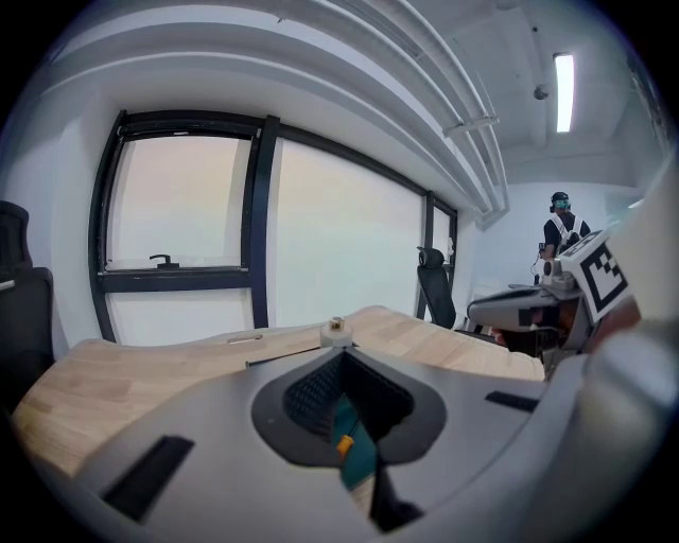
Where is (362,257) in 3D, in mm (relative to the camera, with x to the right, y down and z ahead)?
(171, -100, 1206)

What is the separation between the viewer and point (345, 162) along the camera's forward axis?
1021 millimetres

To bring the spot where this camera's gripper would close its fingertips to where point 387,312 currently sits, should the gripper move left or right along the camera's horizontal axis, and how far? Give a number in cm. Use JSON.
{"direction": "right", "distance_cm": 23.2}

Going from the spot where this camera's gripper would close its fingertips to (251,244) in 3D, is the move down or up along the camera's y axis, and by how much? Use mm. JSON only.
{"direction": "up", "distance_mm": 175}

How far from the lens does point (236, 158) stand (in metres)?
0.644

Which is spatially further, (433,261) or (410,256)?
(410,256)

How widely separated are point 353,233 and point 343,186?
1.131 ft

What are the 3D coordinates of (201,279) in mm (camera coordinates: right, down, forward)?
(-645, 43, 611)

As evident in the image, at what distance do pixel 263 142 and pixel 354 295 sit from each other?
3.711ft

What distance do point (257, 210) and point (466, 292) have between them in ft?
9.034

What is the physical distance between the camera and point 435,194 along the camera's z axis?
1642 millimetres

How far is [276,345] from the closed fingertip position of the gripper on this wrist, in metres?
0.434

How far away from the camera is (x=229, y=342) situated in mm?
426

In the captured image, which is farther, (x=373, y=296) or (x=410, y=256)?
(x=410, y=256)

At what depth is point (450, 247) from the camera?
7.064ft

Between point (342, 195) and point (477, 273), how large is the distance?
259.5 cm

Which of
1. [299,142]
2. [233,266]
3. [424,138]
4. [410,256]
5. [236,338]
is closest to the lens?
[236,338]

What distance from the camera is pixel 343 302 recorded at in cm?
115.7

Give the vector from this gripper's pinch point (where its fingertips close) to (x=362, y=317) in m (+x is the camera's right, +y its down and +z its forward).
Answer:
(0.093, 0.160, 0.592)

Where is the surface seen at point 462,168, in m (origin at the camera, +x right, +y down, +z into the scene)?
(1.304, -1.094, 1.296)

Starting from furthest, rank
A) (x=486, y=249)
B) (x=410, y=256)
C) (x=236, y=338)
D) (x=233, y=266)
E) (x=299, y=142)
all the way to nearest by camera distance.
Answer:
(x=486, y=249), (x=410, y=256), (x=299, y=142), (x=233, y=266), (x=236, y=338)

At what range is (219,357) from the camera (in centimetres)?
34.0

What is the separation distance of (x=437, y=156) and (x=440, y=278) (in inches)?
44.78

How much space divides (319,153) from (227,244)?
2.607 ft

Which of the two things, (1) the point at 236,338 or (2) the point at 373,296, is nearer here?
(1) the point at 236,338

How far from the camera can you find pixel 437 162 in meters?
1.163

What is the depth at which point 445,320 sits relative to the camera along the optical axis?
968 millimetres
